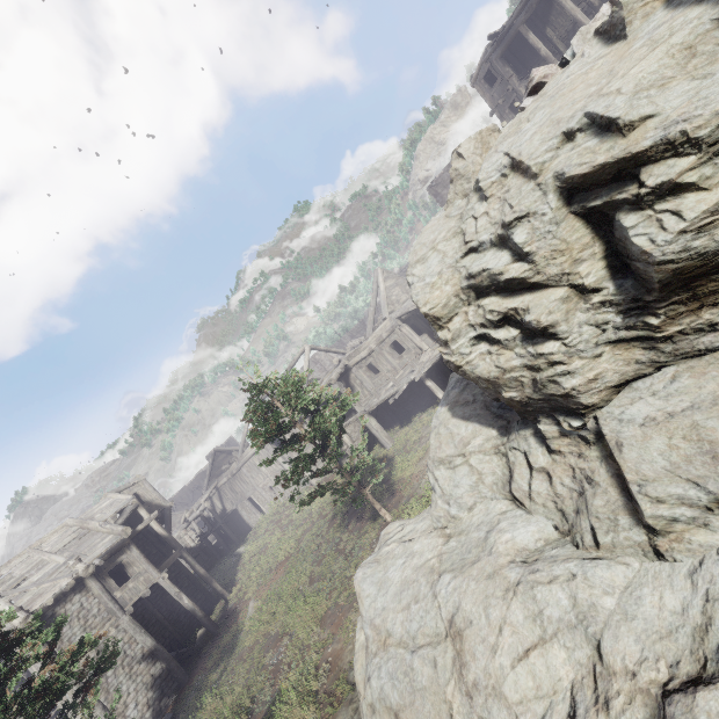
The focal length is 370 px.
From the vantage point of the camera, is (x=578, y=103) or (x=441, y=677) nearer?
(x=578, y=103)

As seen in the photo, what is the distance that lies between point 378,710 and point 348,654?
3903 mm

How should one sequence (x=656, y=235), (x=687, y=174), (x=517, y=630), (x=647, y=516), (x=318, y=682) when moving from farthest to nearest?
(x=318, y=682) → (x=517, y=630) → (x=647, y=516) → (x=656, y=235) → (x=687, y=174)

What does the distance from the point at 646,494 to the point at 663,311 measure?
7.04ft

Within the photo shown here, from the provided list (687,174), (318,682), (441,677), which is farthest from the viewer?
(318,682)

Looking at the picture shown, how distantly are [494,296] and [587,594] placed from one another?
412 centimetres

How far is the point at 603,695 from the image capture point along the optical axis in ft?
12.7

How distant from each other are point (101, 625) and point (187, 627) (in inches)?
291

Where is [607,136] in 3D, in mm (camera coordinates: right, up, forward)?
(2696, 2431, 4062)

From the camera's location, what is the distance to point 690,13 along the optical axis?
3733 mm

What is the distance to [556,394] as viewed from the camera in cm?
542

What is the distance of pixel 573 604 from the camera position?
178 inches

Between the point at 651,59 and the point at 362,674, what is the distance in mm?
10921

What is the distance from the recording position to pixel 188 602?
65.0 ft

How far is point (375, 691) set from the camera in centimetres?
669

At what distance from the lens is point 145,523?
22831 mm

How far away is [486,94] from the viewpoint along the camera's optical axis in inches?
1090

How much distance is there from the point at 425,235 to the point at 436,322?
1.88 meters

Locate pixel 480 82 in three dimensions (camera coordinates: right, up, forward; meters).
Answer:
(8.95, 20.42, 27.50)

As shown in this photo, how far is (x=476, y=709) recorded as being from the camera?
4.96m

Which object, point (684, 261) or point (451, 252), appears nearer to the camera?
point (684, 261)

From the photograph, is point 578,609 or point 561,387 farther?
point 561,387

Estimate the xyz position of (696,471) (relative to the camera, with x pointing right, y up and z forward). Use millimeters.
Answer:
(3657, -1213, 4046)
